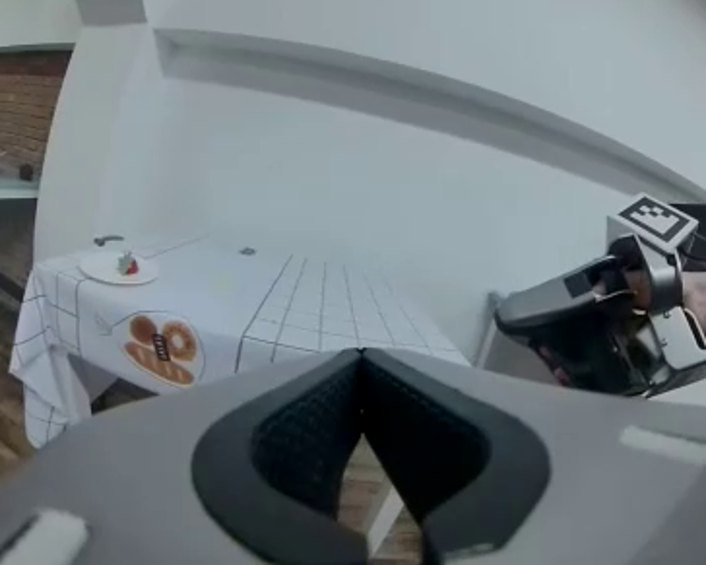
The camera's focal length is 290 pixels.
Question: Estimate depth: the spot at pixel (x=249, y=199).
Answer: The spot at pixel (x=249, y=199) sits 40.9 inches from the camera.

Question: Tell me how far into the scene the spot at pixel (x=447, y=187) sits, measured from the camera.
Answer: The spot at pixel (x=447, y=187) sits 40.7 inches from the camera.

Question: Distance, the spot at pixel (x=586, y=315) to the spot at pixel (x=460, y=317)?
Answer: Going straight from the spot at pixel (x=586, y=315) to the spot at pixel (x=460, y=317) covers 40.6 inches.

